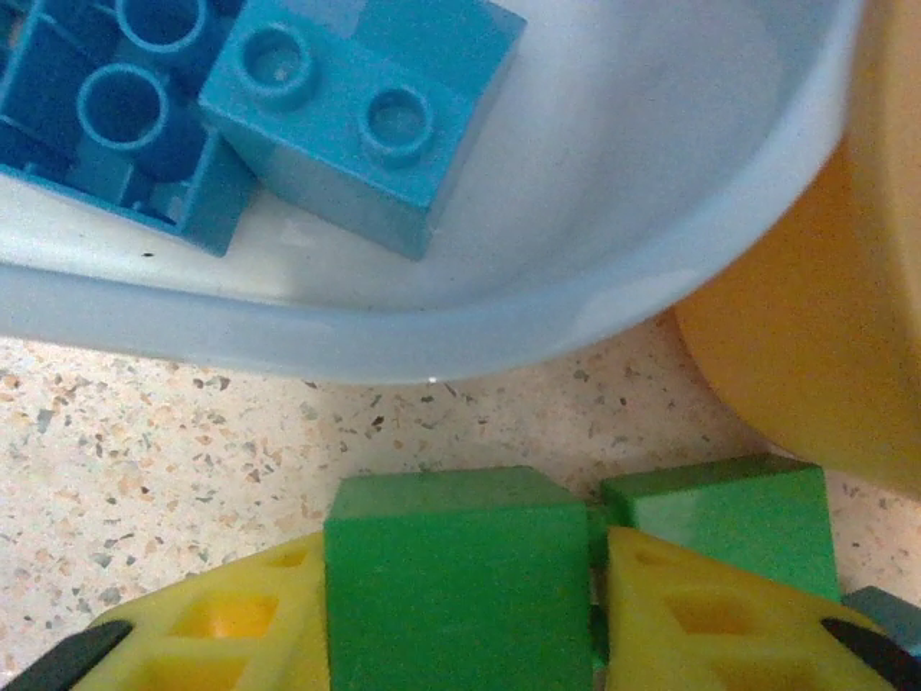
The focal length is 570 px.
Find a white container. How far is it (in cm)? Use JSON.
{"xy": [622, 125], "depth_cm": 10.2}
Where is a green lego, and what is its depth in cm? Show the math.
Location: (458, 569)
Edge pixels: (327, 587), (589, 577)
Apparent size = √((589 - 327)² + (587 - 577)²) = 262 px
Physical size ≈ 3.8 cm
Depth = focal length · physical size / apparent size = 570 · 3.8 / 262 = 8.3 cm
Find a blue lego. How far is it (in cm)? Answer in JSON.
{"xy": [353, 104], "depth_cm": 7.2}
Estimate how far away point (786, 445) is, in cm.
9.9
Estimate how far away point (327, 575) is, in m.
0.080
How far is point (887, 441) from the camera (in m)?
0.063
